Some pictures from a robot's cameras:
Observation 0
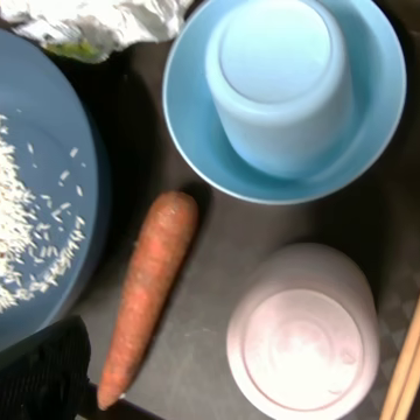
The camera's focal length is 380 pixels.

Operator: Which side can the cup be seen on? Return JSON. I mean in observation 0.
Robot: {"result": "right"}
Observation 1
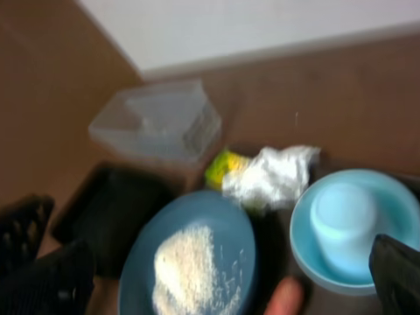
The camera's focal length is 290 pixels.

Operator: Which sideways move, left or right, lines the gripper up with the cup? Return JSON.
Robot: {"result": "right"}
